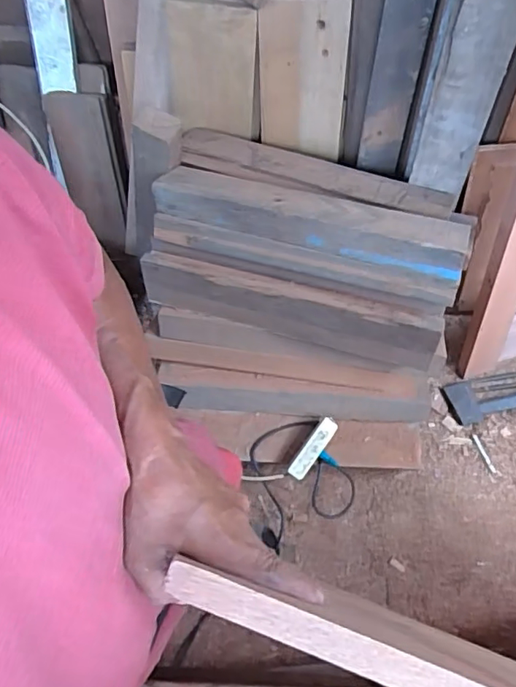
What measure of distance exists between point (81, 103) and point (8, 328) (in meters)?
1.34

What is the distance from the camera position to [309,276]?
3.615ft

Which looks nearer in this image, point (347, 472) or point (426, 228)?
point (426, 228)

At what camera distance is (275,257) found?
1092 millimetres

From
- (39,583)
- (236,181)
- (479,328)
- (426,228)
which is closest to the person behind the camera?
(39,583)

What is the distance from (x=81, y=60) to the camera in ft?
4.52

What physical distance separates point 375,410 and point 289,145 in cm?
68.9

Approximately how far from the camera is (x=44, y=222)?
0.28m

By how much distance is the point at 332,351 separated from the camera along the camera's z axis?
3.943ft

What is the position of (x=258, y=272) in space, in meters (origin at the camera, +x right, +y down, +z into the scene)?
(0.002, -0.157, 1.136)

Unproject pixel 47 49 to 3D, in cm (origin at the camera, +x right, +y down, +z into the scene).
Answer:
(-53.0, -74.0, 127.0)

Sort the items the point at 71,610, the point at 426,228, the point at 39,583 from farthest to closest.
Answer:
the point at 426,228 > the point at 71,610 > the point at 39,583

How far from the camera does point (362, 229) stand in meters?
0.99

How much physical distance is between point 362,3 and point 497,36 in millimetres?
362

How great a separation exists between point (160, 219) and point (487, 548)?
1.10 meters

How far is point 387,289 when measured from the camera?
106.0cm

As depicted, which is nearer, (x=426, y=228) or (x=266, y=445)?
(x=426, y=228)

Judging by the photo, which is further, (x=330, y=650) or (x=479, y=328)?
(x=479, y=328)

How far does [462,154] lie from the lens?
104.7 centimetres

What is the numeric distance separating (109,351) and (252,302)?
0.72 m

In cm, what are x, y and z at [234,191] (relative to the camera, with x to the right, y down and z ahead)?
(-5.0, -32.6, 109.5)

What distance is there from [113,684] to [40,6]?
1370 mm

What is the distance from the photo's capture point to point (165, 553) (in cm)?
39.4
